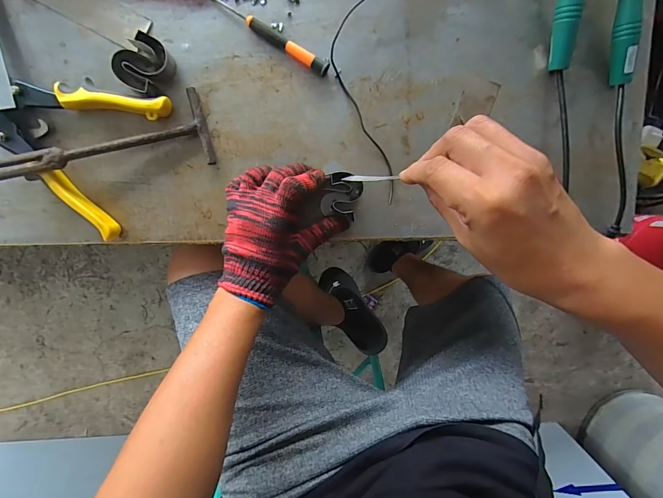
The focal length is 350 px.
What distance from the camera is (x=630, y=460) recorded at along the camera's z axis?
1.167 meters

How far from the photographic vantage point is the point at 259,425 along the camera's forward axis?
39.8 cm

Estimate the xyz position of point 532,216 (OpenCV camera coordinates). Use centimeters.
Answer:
(12.2, -2.0, 21.3)

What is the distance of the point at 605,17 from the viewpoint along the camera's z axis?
0.395 m

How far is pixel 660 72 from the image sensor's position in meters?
0.587

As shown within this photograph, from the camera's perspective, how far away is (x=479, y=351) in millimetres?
549

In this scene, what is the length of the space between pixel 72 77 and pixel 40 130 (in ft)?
0.209

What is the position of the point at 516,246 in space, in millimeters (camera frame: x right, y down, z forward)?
(116, -1, 222)

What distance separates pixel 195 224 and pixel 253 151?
105 millimetres

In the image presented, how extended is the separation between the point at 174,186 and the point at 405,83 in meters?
0.280

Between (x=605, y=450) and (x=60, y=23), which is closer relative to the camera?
(x=60, y=23)

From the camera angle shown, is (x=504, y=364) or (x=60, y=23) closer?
(x=60, y=23)

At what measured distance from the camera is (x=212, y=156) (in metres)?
0.380

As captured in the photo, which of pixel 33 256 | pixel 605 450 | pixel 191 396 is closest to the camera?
pixel 191 396

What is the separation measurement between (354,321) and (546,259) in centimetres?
68.7

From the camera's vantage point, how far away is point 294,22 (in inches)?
14.76

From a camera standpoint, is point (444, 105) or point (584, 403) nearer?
point (444, 105)

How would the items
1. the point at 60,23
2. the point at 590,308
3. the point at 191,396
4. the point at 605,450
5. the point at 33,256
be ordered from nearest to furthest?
the point at 590,308 < the point at 191,396 < the point at 60,23 < the point at 33,256 < the point at 605,450

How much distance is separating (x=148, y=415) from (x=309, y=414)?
182 mm

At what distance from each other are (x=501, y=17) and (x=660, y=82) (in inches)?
16.28

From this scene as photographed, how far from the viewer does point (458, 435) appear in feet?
1.461

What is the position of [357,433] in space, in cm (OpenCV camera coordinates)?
(3.1, 21.6, 41.2)

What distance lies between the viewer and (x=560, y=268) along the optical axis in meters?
0.225
